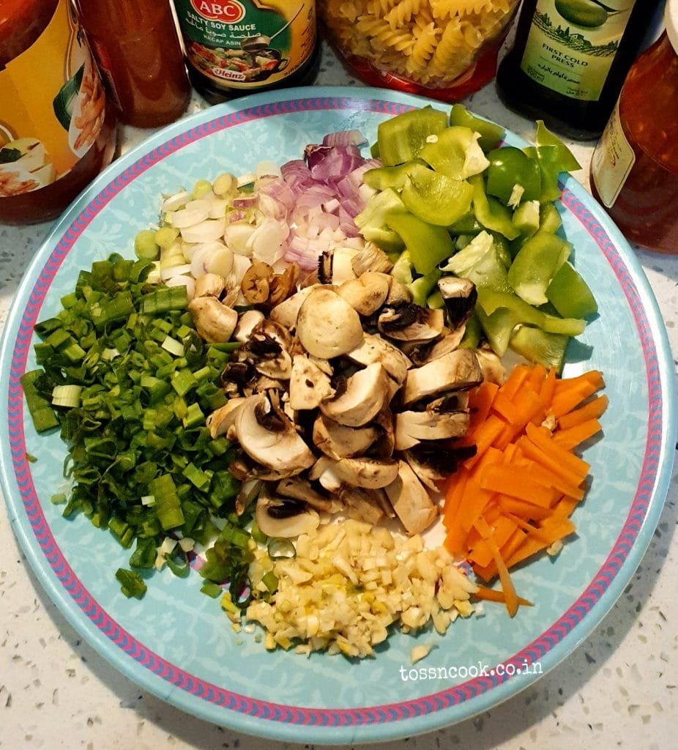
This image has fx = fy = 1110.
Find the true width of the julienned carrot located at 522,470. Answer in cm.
5.7
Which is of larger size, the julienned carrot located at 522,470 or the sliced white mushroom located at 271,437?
julienned carrot
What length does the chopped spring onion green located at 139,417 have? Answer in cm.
14.3
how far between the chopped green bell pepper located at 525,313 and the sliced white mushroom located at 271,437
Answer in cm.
12.4
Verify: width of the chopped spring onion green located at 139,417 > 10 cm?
No.
